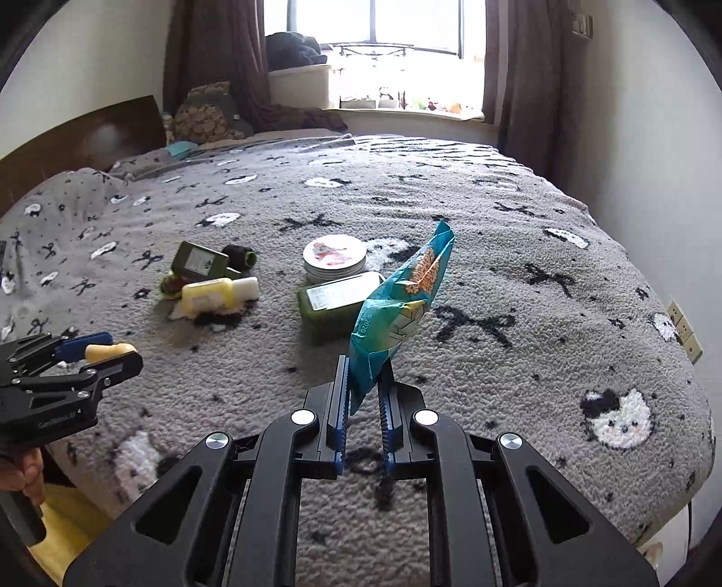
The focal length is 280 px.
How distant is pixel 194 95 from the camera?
46.66 inches

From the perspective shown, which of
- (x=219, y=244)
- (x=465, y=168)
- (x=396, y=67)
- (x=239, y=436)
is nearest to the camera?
(x=239, y=436)

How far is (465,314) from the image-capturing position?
0.25m

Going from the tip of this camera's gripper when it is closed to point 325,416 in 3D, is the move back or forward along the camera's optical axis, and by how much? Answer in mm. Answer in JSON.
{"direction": "back", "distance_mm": 49}

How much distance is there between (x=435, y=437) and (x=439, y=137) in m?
1.70

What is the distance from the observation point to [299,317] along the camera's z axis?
0.843ft

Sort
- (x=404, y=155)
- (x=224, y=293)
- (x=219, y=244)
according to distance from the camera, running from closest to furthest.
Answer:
(x=224, y=293) < (x=219, y=244) < (x=404, y=155)

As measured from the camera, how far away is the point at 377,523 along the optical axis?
0.12 meters

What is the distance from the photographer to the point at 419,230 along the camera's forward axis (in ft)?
1.24

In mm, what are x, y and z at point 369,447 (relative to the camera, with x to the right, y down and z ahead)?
(6, 96, 159)

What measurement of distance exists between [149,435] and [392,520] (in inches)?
7.26

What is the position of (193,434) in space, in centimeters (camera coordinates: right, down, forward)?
(-12.0, 9.9, 15.6)

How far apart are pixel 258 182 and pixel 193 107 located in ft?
4.36

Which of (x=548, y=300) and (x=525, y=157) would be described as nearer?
(x=548, y=300)

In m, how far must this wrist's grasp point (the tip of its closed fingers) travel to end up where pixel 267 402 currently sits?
0.10

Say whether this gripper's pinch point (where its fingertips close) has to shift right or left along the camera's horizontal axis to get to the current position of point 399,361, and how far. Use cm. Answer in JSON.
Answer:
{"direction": "right", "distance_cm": 3.0}

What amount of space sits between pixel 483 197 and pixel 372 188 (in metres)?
0.23

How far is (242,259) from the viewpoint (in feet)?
0.99

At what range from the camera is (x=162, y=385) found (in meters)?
0.19

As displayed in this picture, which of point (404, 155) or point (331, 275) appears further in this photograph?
point (404, 155)

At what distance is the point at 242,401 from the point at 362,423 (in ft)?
0.29

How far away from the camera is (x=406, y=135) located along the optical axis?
4.644 feet

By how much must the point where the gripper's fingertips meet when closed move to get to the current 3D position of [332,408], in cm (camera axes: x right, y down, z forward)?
(-1.0, -0.1, -4.5)

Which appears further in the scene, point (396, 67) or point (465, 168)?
point (396, 67)

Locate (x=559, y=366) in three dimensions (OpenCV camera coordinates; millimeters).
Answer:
(180, 63, 199)

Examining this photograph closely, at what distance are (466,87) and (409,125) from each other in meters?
0.80

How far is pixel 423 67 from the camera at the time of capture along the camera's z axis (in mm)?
1631
